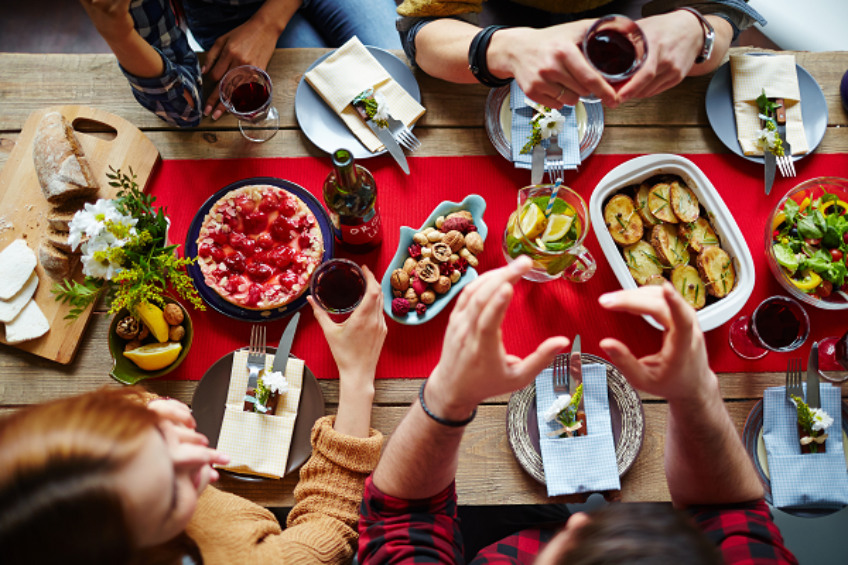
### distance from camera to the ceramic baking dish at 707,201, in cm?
99.5

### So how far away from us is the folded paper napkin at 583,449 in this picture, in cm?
95.7

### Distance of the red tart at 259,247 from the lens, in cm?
103.3

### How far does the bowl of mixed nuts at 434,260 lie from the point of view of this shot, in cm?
99.2

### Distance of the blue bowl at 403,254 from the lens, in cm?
100.7

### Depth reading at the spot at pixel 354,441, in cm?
92.5

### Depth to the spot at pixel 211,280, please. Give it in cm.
100.1

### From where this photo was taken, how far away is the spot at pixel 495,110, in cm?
109.6

